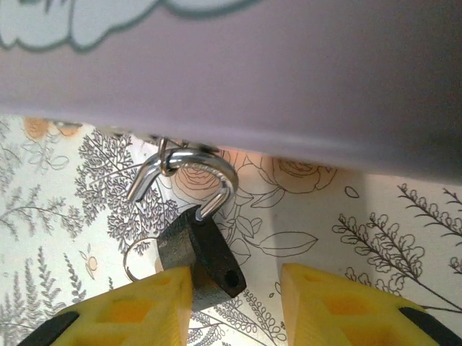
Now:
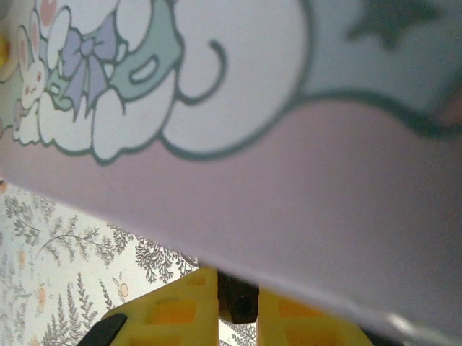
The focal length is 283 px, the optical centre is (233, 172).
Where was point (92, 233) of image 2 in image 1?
[57, 203]
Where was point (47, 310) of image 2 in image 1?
[1, 289]
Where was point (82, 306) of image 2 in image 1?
[42, 283]
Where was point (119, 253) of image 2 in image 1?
[88, 224]
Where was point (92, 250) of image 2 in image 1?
[57, 222]
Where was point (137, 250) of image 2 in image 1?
[109, 220]
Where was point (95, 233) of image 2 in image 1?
[61, 203]
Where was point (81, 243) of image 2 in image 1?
[43, 215]
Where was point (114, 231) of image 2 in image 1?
[83, 200]
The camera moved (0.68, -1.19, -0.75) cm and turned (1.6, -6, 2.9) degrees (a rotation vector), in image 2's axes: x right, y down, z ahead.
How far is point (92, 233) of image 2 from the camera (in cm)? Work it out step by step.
In image 1: (57, 203)
Lens distortion: small
With the camera's turn undone = (57, 203) rotated by (-1.6, 6, -2.9) degrees = (97, 217)
Parallax in y = 217 - 233 = -16 px
Pixels from centre = 217 - 172 = 45 px
Depth = (focal length * move down - pixels from centre * move ahead) / parallax = (283 * (-1.19) - 45 * (-0.75)) / (-16) = (-336.77 - (-33.75)) / (-16) = -303.02 / (-16) = 18.9 cm
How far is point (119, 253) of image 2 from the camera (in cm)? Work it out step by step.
In image 1: (88, 224)
Lens distortion: small
With the camera's turn undone = (88, 224) rotated by (-1.6, 6, -2.9) degrees = (126, 236)
Parallax in y = 236 - 253 = -17 px
Pixels from centre = 236 - 172 = 64 px
Depth = (focal length * move down - pixels from centre * move ahead) / parallax = (283 * (-1.19) - 64 * (-0.75)) / (-17) = (-336.77 - (-48)) / (-17) = -288.77 / (-17) = 17.0 cm
